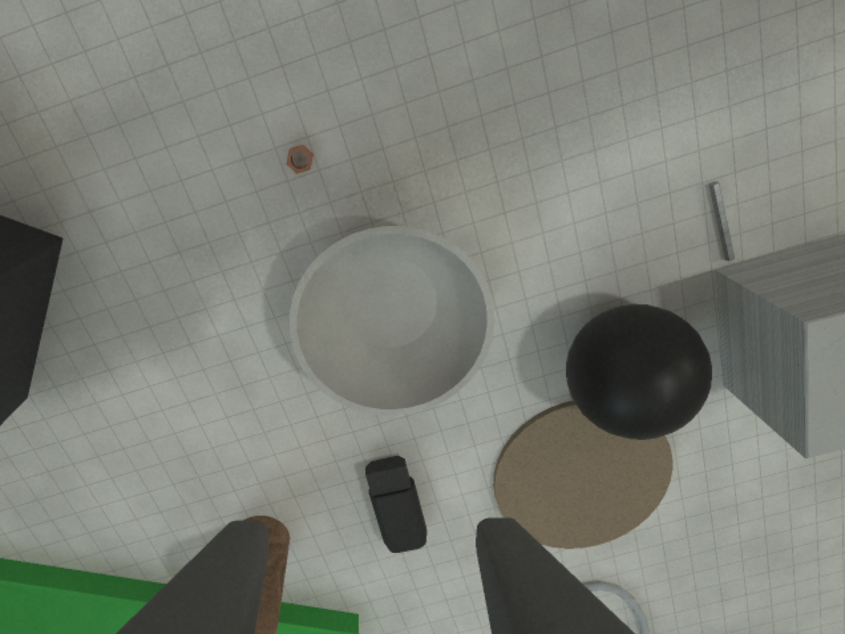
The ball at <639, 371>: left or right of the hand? Right, I think.
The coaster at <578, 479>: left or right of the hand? Right, I think.
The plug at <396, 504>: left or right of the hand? Right, I think.
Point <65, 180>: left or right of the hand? Left, I think.
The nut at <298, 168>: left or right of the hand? Left, I think.
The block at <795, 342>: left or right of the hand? Right, I think.
